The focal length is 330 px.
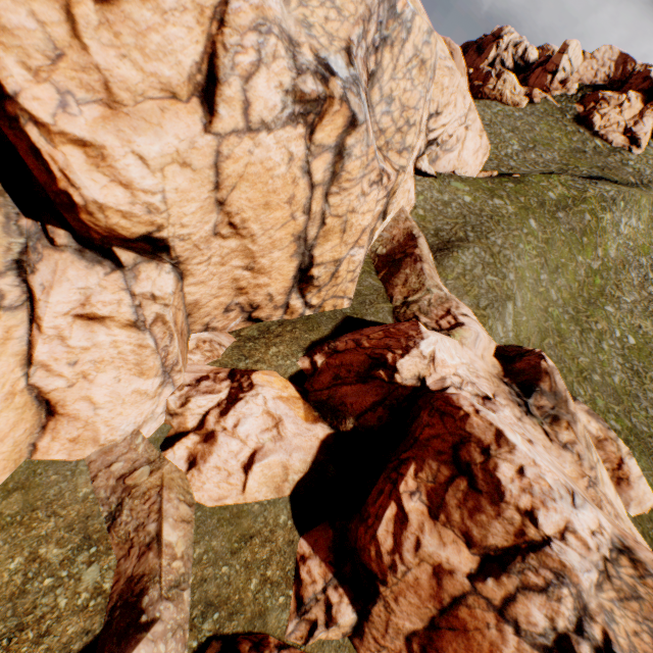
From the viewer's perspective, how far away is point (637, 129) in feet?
185

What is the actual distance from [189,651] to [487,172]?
46.5 meters

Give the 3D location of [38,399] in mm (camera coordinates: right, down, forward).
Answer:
(-9697, 2454, 10984)

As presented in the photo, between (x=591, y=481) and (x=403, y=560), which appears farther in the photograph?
(x=591, y=481)

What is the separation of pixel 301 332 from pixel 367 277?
7.73m

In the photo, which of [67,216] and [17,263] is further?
[17,263]

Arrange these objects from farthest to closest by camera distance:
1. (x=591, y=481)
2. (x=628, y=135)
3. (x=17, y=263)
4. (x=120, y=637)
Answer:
1. (x=628, y=135)
2. (x=591, y=481)
3. (x=17, y=263)
4. (x=120, y=637)

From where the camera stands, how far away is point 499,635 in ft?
31.0

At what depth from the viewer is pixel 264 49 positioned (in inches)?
374

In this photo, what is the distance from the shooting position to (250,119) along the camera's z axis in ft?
33.0

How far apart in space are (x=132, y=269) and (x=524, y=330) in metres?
26.7

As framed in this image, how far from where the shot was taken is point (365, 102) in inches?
477

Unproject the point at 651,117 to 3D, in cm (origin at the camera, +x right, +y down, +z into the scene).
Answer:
(5692, -3655, 5719)

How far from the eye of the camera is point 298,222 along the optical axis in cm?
1382

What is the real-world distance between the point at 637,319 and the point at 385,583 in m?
38.7

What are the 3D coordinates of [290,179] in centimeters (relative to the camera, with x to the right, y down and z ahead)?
(-135, -549, 1215)

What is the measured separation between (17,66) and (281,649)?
1694 cm

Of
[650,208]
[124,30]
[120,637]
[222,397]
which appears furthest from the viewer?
[650,208]

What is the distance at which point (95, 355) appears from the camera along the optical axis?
11297 mm

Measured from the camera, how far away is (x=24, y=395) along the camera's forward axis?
35.4ft

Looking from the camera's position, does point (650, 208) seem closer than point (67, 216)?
No

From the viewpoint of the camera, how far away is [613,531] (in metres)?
11.6

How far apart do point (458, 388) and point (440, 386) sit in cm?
129
